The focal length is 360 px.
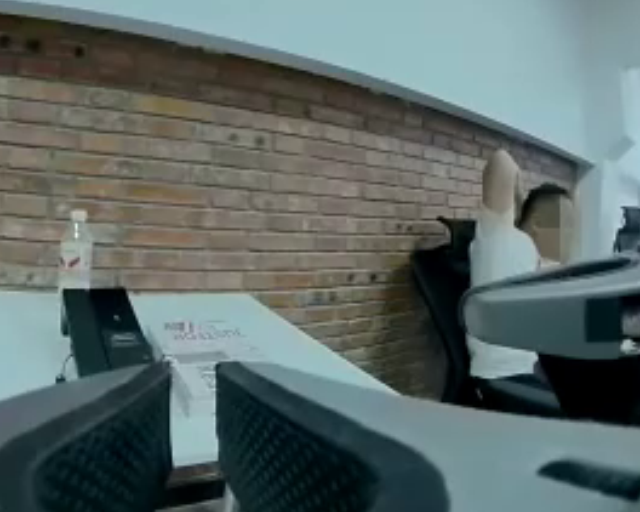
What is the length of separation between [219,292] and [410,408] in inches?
38.97

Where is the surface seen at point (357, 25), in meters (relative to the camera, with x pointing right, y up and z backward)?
(0.149, 0.672, -0.993)

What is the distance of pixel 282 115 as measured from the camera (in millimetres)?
1048

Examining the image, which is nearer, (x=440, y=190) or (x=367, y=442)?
(x=367, y=442)

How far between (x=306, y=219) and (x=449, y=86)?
724mm

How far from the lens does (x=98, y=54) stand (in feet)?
2.295

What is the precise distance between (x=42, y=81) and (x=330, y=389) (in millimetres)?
947

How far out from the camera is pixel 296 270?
117.6cm

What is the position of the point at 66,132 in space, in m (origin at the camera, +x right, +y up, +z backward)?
(-0.596, 0.289, -0.697)

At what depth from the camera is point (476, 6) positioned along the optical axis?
1342mm

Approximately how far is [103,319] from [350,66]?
0.924 m

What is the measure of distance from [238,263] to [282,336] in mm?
314

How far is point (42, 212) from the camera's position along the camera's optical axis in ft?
2.297

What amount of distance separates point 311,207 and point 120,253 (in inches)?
23.57

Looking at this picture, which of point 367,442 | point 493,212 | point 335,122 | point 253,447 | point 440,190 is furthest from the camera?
point 440,190

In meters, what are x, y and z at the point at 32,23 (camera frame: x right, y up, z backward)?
(-0.665, 0.561, -0.580)

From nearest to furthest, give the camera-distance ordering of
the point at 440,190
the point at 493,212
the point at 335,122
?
the point at 335,122
the point at 493,212
the point at 440,190

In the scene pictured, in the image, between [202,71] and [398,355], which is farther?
[398,355]

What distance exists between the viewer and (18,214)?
2.182 feet

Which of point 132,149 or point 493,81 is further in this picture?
point 493,81

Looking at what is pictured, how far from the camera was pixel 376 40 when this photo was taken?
1045 mm

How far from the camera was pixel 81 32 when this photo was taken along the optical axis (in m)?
0.660

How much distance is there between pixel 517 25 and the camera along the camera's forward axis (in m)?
1.562
